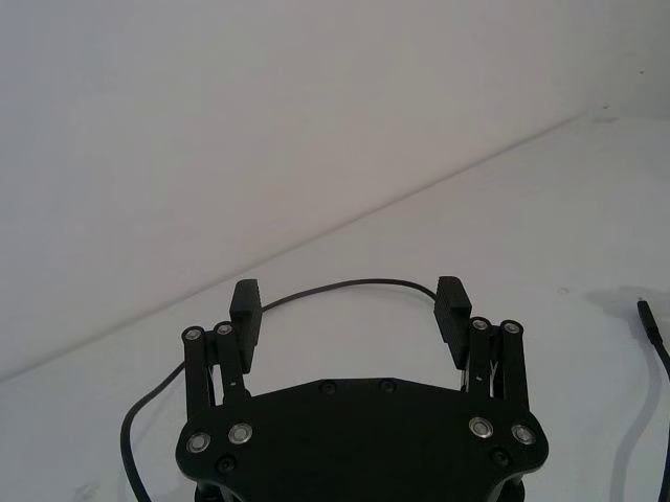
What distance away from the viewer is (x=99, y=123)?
363mm

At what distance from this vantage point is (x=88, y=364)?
0.41 meters

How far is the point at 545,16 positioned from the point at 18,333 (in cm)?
81.0

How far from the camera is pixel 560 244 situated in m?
0.41

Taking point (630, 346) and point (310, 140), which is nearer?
point (630, 346)

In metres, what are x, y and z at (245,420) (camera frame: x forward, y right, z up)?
(0.106, -0.023, -0.044)

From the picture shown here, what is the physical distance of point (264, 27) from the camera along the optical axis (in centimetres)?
41.6

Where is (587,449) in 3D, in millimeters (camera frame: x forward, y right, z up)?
(230, 143, -111)

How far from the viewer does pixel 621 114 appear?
73.7 cm

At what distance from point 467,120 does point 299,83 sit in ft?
0.95

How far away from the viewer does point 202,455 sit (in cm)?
9.8

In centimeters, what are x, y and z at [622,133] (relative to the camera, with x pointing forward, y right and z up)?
(66.1, 46.8, 19.4)

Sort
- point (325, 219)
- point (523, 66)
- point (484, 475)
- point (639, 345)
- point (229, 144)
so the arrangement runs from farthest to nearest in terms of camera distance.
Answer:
point (523, 66), point (325, 219), point (229, 144), point (639, 345), point (484, 475)

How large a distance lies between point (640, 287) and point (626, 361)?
91mm

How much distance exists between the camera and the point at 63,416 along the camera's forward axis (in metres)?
0.35

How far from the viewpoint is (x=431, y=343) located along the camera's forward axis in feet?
1.06

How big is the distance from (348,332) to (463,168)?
400mm

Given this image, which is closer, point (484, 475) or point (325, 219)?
point (484, 475)

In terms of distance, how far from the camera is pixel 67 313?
39.9cm

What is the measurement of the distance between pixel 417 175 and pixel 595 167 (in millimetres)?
241

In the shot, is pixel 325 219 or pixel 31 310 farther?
pixel 325 219

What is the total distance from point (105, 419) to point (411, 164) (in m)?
0.47

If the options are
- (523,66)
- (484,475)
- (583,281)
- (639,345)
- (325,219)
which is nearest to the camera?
(484,475)
